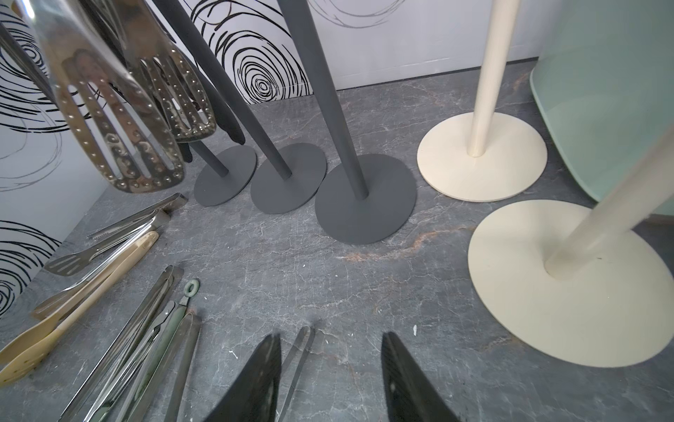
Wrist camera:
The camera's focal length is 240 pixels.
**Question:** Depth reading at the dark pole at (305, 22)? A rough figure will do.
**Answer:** ~167 mm

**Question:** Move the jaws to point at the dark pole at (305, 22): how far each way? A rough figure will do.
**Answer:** Left 19 mm and up 124 mm

